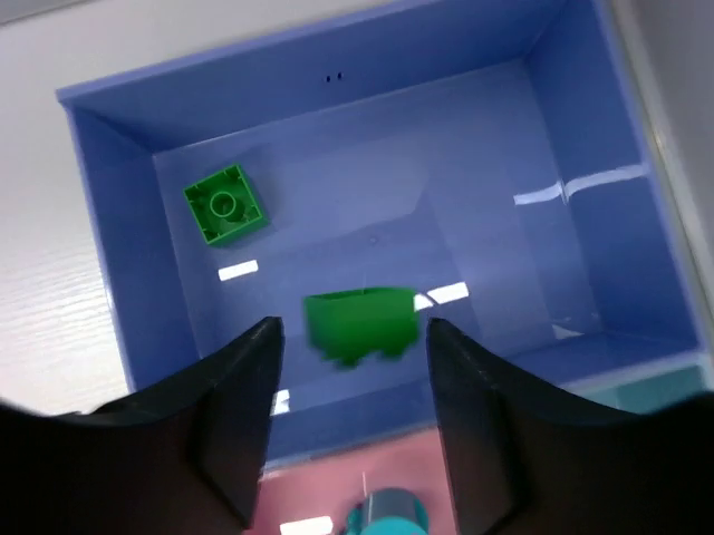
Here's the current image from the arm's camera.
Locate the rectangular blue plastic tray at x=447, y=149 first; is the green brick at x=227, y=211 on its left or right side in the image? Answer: left
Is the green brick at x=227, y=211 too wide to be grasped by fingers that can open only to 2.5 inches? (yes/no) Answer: no
